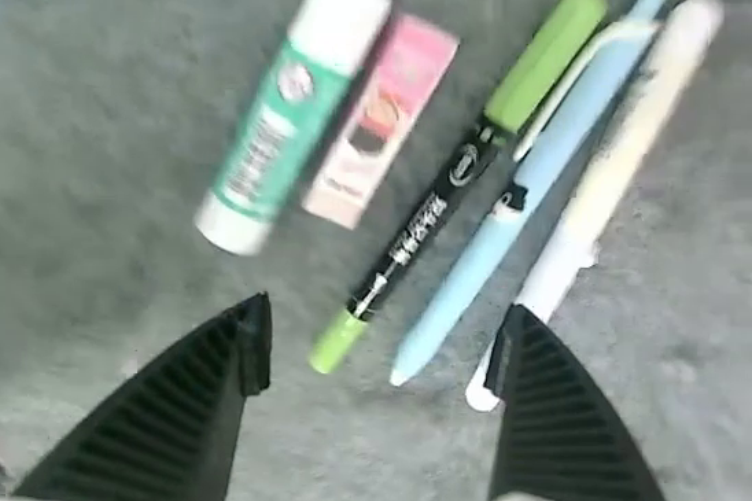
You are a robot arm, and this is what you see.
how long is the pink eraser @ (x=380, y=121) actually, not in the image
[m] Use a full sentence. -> Tip to tip, the pink eraser @ (x=380, y=121) measures about 0.059 meters.
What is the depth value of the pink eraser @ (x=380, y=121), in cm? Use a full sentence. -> Measured from the camera, the pink eraser @ (x=380, y=121) is 16.5 centimeters away.
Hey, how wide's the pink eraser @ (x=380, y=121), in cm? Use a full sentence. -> Width-wise, the pink eraser @ (x=380, y=121) comes in at 1.6 centimeters.
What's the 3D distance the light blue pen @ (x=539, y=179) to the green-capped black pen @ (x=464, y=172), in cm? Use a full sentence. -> The light blue pen @ (x=539, y=179) and the green-capped black pen @ (x=464, y=172) sit about 2.3 centimeters from each other.
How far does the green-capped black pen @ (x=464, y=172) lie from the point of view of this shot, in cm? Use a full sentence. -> The camera is separated from the green-capped black pen @ (x=464, y=172) by 18.1 centimeters.
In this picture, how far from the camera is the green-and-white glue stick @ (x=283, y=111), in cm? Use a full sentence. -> In camera coordinates, the green-and-white glue stick @ (x=283, y=111) has a depth of 16.0 centimeters.
